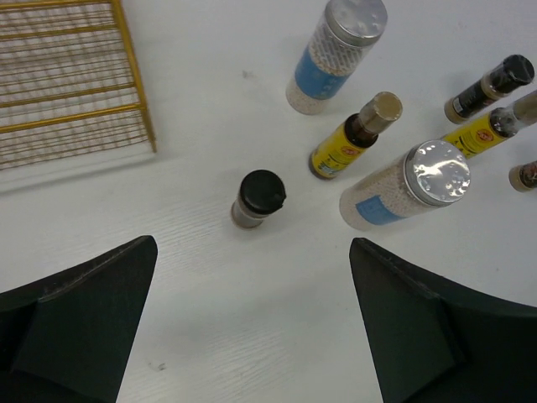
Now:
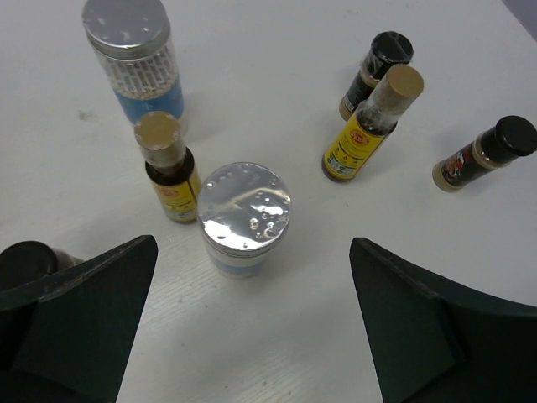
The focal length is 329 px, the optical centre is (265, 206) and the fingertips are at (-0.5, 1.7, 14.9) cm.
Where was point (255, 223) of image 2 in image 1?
[449, 184]
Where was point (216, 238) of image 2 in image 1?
[425, 190]
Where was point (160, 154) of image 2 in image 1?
[382, 124]
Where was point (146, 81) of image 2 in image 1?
[343, 62]
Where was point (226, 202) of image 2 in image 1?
[432, 166]
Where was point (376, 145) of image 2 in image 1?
[494, 144]
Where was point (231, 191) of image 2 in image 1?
[435, 158]
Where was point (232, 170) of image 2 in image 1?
[434, 144]
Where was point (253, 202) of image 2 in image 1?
[448, 170]
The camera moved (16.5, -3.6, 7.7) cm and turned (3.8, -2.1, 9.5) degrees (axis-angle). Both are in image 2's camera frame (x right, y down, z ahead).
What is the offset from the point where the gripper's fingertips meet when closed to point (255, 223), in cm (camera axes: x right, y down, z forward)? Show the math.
Match in image 1: (449, 184)
Lens distortion: small
Without the rotation = (449, 184) rotated by (-3.8, 2.1, -9.5) degrees = (460, 174)
Disparity in x = 460 - 255 = 205 px
Pixels from centre = 460 - 265 = 195 px
Depth = (focal length · move right - pixels from centre · move ahead) / disparity = (329 · 16.5 - 195 · 7.7) / 205 = (5428.5 - 1501.5) / 205 = 3927 / 205 = 19.2 cm
Right of the camera = (x - centre x) · depth / focal length = (255 - 265) · 19.2 / 329 = -0.6 cm
Down from the camera = (y - centre y) · depth / focal length = (223 - 206) · 19.2 / 329 = 1.0 cm
Offset = (right, down, depth) - fingertips = (-0.6, 1.0, 19.2) - (-0.5, 1.7, 14.9) = (-0.1, -0.7, 4.3) cm
If I closed now, would that point be between the fingertips? no
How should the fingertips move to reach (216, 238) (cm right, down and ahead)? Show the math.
Match in image 1: (425, 190)
Lens distortion: small
Without the rotation = (425, 190) rotated by (-3.8, 2.1, -9.5) degrees = (436, 184)
Disparity in x = 436 - 216 = 220 px
Pixels from centre = 436 - 265 = 171 px
Depth = (focal length · move right - pixels from centre · move ahead) / disparity = (329 · 16.5 - 171 · 7.7) / 220 = (5428.5 - 1316.7) / 220 = 4111.8 / 220 = 18.7 cm
Right of the camera = (x - centre x) · depth / focal length = (216 - 265) · 18.7 / 329 = -2.8 cm
Down from the camera = (y - centre y) · depth / focal length = (238 - 206) · 18.7 / 329 = 1.8 cm
Offset = (right, down, depth) - fingertips = (-2.8, 1.8, 18.7) - (-0.5, 1.7, 14.9) = (-2.3, 0.1, 3.8) cm
If I closed now, would that point be between the fingertips? no
